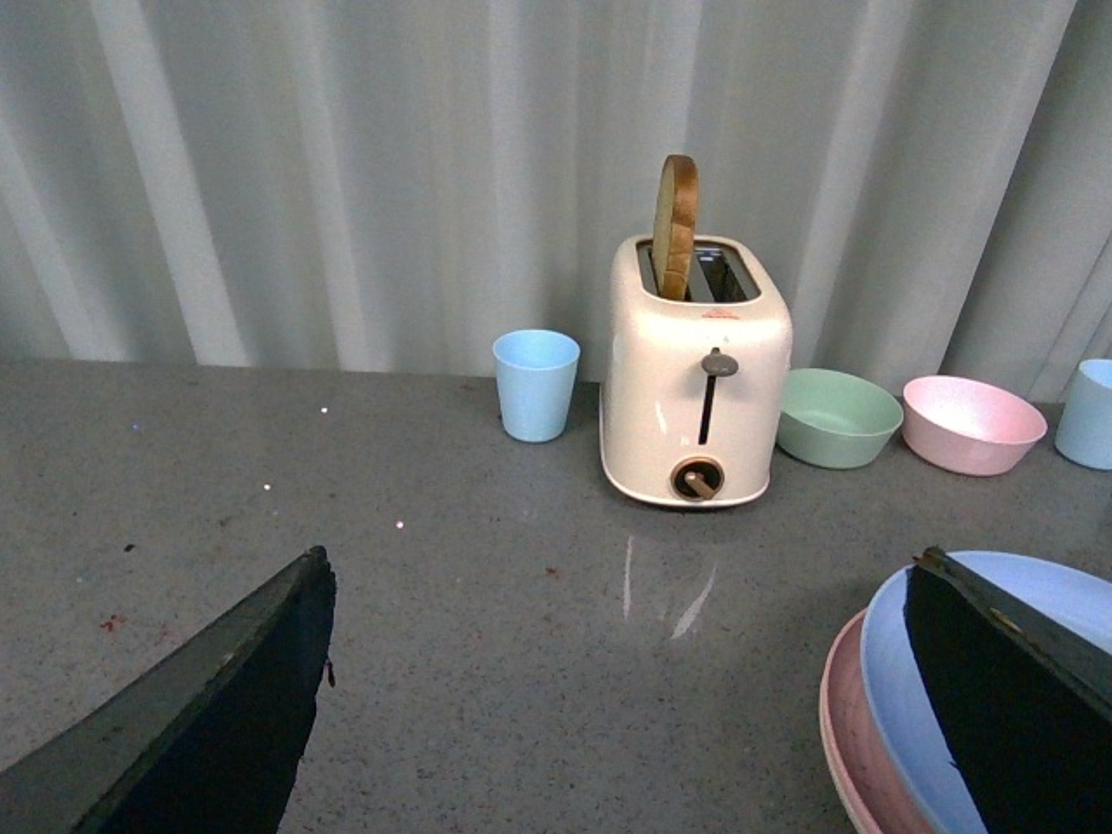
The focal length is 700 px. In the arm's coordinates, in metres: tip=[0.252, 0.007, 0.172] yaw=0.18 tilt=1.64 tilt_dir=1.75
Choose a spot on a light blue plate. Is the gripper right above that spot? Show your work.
Light blue plate: at (1067, 595)
Where the gripper would land: below the image
Offset right in the image ~ 0.297 m
Offset up in the image ~ 0.236 m
Image right, in the arm's axes = (cos(yaw), sin(yaw)) = (cos(0.18), sin(0.18)) = (0.984, 0.179)
Image up, in the arm's axes = (-sin(yaw), cos(yaw)) = (-0.179, 0.984)
Move = offset right * image right + offset up * image up = 0.297 * (0.984, 0.179) + 0.236 * (-0.179, 0.984) = (0.250, 0.285) m
New position = tip + move = (0.252, 0.007) + (0.250, 0.285) = (0.502, 0.292) m
Distance to move = sqrt(0.250**2 + 0.285**2) = 0.379 m
Lined up (within 0.02 m)? 0.379 >= 0.02, so no
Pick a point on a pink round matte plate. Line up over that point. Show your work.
Pink round matte plate: at (878, 803)
Where the gripper would land: below the image
Offset right in the image ~ 0.162 m
Offset up in the image ~ 0.147 m
Image right, in the arm's axes = (cos(yaw), sin(yaw)) = (cos(0.18), sin(0.18)) = (0.984, 0.179)
Image up, in the arm's axes = (-sin(yaw), cos(yaw)) = (-0.179, 0.984)
Move = offset right * image right + offset up * image up = 0.162 * (0.984, 0.179) + 0.147 * (-0.179, 0.984) = (0.133, 0.174) m
New position = tip + move = (0.252, 0.007) + (0.133, 0.174) = (0.385, 0.181) m
Distance to move = sqrt(0.133**2 + 0.174**2) = 0.219 m
Lined up to begin with (within 0.02 m)? 0.219 >= 0.02, so no
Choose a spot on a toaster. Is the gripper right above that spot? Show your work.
Toaster: at (688, 407)
Where the gripper would land: below the image
Offset right in the image ~ 0.092 m
Offset up in the image ~ 0.375 m
Image right, in the arm's axes = (cos(yaw), sin(yaw)) = (cos(0.18), sin(0.18)) = (0.984, 0.179)
Image up, in the arm's axes = (-sin(yaw), cos(yaw)) = (-0.179, 0.984)
Move = offset right * image right + offset up * image up = 0.092 * (0.984, 0.179) + 0.375 * (-0.179, 0.984) = (0.023, 0.385) m
New position = tip + move = (0.252, 0.007) + (0.023, 0.385) = (0.275, 0.392) m
Distance to move = sqrt(0.023**2 + 0.385**2) = 0.386 m
Lined up (within 0.02 m)? 0.386 >= 0.02, so no
